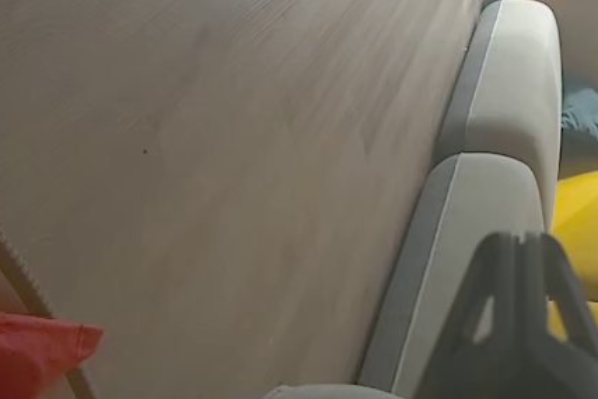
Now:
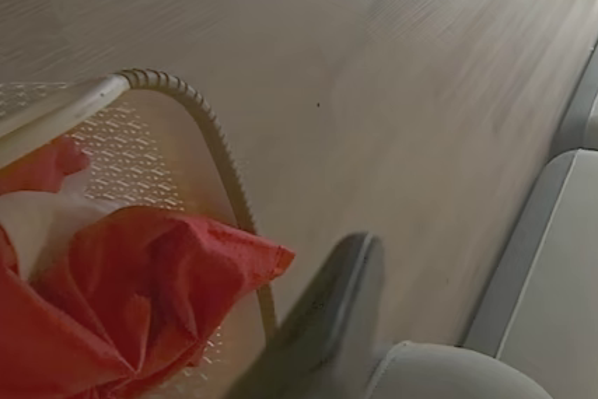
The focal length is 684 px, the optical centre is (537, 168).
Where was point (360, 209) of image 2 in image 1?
[219, 249]
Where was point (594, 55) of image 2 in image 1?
[468, 55]
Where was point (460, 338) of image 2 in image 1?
[357, 361]
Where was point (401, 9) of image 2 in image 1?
[234, 37]
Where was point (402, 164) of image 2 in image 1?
[260, 199]
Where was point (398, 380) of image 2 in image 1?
out of view
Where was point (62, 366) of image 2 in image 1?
out of view
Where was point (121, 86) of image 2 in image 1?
out of view
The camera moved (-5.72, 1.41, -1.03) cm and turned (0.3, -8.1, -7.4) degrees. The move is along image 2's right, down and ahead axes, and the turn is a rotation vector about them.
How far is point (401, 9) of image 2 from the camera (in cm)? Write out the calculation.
Same point in image 1: (234, 37)
Lens distortion: small
Corrected for the turn = (234, 37) rotated by (-0.3, 8.1, 7.4) degrees = (361, 17)
Parallax in x = 361 − 401 = -40 px
Pixels from centre = 361 − 537 = -176 px
Depth = (focal length × move right − pixels from centre × move ahead) / parallax = (684 × (-5.72) − (-176) × (-1.03)) / (-40) = (-3912.48 − 181.28) / (-40) = -4093.76 / (-40) = 102.3 cm
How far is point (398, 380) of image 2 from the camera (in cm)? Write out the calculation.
Same point in image 1: out of view, so can't triangulate
Estimated depth ≈ 79.2 cm
